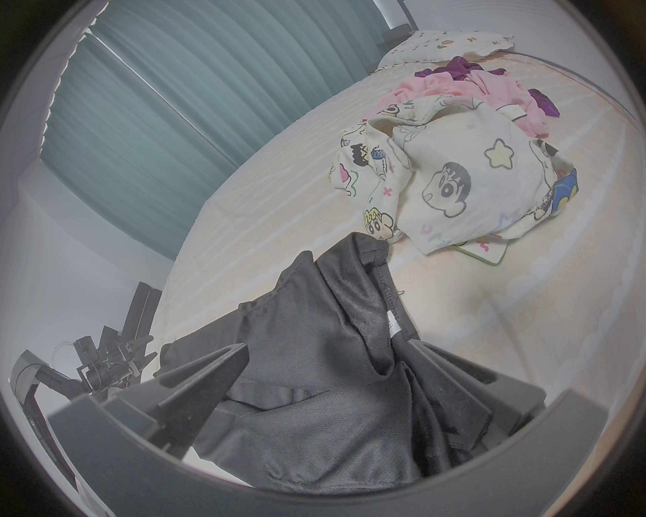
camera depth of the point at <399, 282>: 144 mm
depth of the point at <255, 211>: 404 mm
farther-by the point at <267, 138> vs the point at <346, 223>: 1006 mm
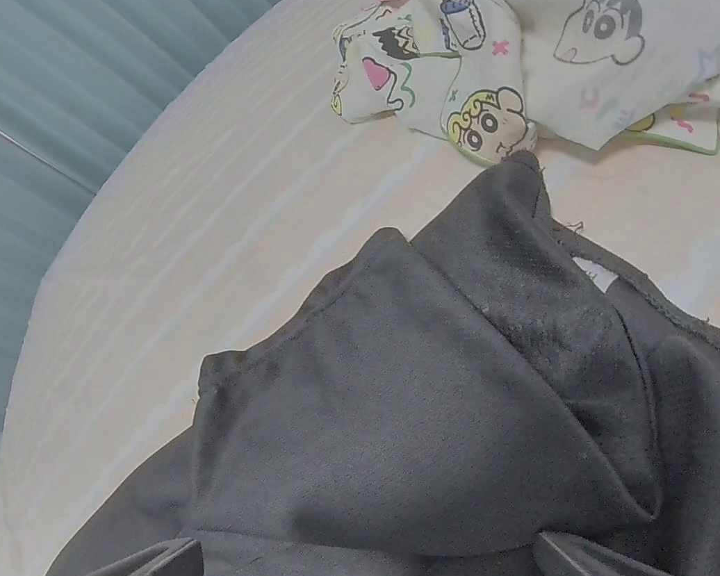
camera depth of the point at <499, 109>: 150 mm
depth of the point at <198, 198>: 377 mm
